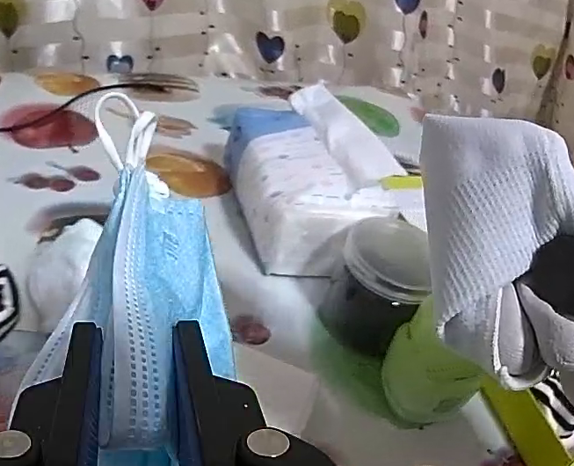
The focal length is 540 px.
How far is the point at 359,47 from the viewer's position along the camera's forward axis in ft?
2.736

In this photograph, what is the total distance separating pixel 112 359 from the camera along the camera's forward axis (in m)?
0.106

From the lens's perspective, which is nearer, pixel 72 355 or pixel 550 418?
pixel 72 355

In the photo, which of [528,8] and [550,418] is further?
[528,8]

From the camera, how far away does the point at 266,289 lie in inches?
14.21

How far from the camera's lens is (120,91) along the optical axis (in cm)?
55.9

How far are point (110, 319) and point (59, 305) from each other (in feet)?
0.601

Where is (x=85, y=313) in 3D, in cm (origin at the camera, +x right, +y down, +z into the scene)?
(-4.5, 1.9, 11.6)

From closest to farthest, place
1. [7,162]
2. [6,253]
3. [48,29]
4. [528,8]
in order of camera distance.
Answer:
[6,253] → [7,162] → [48,29] → [528,8]

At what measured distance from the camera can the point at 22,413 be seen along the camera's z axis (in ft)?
0.272

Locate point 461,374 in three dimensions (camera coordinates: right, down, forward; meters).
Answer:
(0.098, 0.075, 0.276)

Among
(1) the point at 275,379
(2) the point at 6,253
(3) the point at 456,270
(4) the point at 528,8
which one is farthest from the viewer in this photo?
(4) the point at 528,8

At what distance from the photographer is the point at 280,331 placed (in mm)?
334

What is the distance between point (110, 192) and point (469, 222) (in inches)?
12.54

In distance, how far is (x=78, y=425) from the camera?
0.267ft

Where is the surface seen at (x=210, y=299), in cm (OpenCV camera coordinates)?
(-2.0, 1.8, 14.5)

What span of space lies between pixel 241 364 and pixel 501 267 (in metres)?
0.173

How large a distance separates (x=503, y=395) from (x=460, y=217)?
22.1 cm

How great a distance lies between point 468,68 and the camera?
0.943m

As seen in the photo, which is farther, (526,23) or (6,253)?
(526,23)

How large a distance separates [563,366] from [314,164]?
260 mm

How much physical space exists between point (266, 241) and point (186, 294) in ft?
0.741

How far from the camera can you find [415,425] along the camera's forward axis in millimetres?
301
